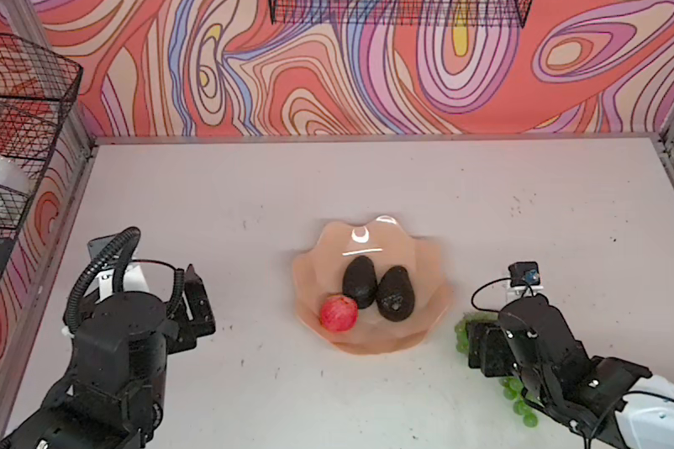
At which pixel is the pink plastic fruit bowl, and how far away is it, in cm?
(376, 285), 97.5 cm
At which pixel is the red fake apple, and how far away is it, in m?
(338, 313), 0.917 m
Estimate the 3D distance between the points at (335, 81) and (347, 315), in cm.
48.1
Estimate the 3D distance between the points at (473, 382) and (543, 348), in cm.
28.9
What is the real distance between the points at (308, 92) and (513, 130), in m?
0.432
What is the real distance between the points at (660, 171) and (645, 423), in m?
0.752
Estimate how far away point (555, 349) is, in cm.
65.4
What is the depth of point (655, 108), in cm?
125.1
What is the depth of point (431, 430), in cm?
87.1
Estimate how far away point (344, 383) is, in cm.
90.8
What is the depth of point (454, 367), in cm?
93.2
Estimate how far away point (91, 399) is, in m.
0.507
